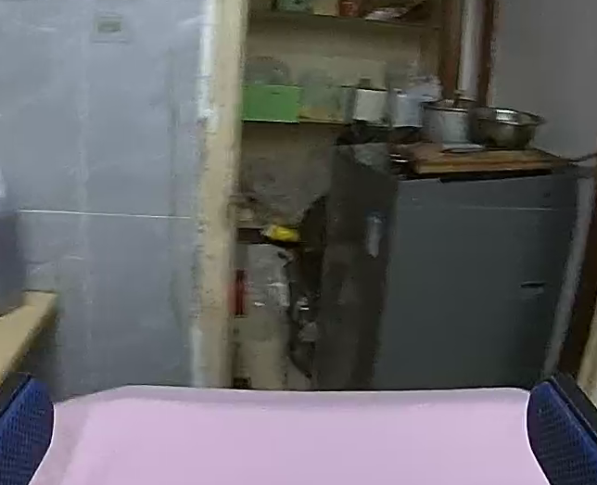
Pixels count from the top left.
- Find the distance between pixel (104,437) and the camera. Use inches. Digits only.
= 17.3
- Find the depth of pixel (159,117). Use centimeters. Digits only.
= 72.6
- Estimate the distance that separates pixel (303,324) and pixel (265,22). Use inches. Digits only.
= 42.7
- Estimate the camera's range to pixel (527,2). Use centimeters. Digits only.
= 151.1
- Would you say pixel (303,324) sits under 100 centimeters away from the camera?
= nope
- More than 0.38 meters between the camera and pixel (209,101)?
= yep
